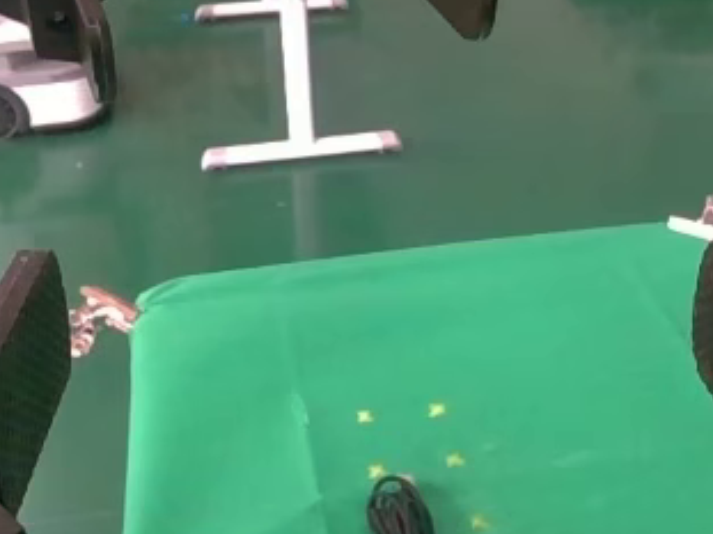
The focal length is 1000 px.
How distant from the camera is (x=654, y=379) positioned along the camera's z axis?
0.839 meters

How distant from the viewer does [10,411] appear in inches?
4.75

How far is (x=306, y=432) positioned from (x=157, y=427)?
0.118 m

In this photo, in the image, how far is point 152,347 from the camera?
867 mm

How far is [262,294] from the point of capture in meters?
0.926

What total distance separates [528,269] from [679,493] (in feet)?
0.921

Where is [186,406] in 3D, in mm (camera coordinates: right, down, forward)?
(-138, 112, 809)

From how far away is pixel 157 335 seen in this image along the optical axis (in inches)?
34.57

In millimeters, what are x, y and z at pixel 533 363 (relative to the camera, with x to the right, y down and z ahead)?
(147, 80, 852)

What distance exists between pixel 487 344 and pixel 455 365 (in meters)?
0.040

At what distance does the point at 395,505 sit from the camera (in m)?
0.717

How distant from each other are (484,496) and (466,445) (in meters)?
0.051

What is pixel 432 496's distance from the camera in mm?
739

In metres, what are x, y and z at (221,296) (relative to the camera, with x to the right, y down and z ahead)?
(-0.126, 0.027, 0.922)

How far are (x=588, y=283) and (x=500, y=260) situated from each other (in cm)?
8.5

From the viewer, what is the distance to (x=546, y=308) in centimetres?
91.2

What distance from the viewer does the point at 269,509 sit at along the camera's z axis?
2.384ft
